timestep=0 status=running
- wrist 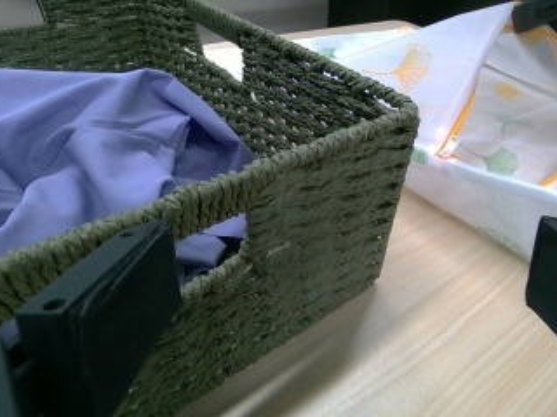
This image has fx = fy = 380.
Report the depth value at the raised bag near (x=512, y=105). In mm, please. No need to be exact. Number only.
343
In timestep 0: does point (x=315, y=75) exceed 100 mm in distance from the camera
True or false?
true
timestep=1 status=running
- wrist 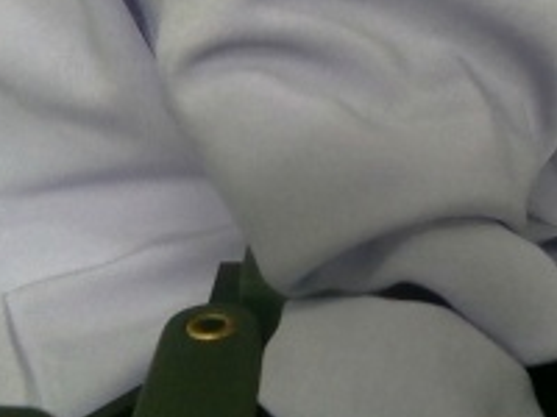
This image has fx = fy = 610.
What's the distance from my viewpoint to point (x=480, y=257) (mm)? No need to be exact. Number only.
72
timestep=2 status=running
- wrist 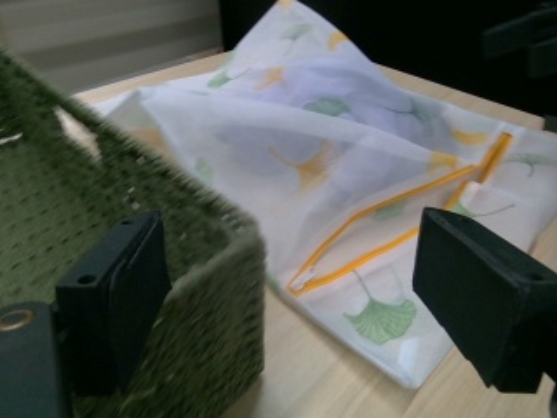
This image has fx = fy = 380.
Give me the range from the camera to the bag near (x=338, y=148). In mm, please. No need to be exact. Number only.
322
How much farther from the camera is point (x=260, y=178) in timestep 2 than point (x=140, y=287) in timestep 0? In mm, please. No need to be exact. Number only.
251
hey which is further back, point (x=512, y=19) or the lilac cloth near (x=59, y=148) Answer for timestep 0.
point (x=512, y=19)
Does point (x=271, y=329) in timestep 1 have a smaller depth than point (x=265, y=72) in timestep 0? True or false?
true
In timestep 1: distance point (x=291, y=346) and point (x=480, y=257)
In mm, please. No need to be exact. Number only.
25
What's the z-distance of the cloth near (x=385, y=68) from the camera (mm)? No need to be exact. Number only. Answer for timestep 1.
75
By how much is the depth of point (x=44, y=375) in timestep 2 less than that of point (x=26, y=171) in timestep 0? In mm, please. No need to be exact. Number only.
162
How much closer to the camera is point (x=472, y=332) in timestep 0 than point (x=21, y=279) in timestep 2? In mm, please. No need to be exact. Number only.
50
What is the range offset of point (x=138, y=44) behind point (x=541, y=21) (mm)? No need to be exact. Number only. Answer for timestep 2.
1145
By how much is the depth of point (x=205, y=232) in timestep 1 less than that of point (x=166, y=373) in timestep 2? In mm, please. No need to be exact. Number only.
31
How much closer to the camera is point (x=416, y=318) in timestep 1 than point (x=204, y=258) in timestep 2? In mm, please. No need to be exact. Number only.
121
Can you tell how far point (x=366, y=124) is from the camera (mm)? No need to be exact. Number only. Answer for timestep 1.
74
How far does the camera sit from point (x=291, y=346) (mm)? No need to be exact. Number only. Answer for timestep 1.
71
